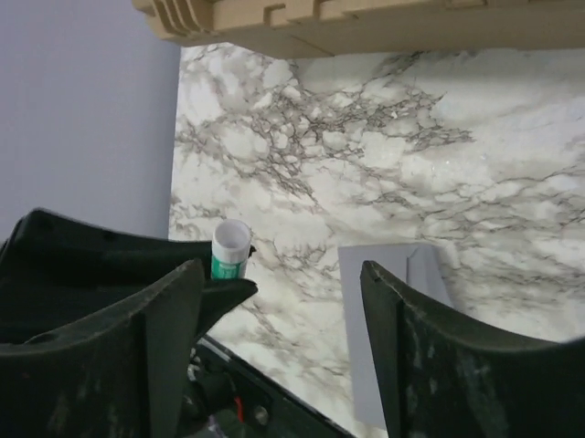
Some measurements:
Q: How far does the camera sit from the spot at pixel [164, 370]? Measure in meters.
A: The camera is 0.105 m from the spot at pixel [164, 370].
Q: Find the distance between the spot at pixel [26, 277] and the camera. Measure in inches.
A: That's 7.0 in.
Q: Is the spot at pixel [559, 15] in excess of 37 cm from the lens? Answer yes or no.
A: no
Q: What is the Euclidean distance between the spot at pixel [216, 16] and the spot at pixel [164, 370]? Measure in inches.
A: Around 11.6 in, point to point.
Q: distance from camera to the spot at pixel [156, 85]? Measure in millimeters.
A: The camera is 706 mm from the spot at pixel [156, 85].
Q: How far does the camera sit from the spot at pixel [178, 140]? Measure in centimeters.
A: It's about 69.5 cm away.
